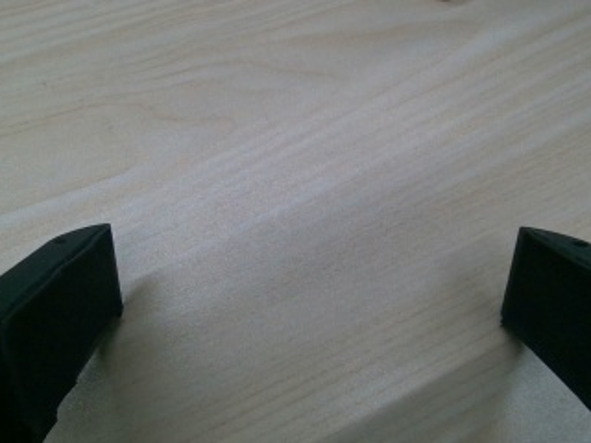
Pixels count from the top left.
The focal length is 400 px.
Please report the distance between the lens and point (468, 397).
Answer:
Around 92 mm.
Does point (416, 58) fall at a range of less than 80 mm from the camera? Return a boolean.
Answer:
False
Compared with point (76, 37), is point (300, 303) farther from the camera? Return a boolean.
Answer:
False
how far away is point (250, 181) from the camera in this shot
Answer:
Around 114 mm.
I'd like the distance from the camera to point (135, 349).
Answer:
Around 93 mm.
How far does the camera sit from point (355, 72)?
Answer:
Around 134 mm.
What distance separates point (416, 58) from point (135, 349)?
Answer:
Around 125 mm.
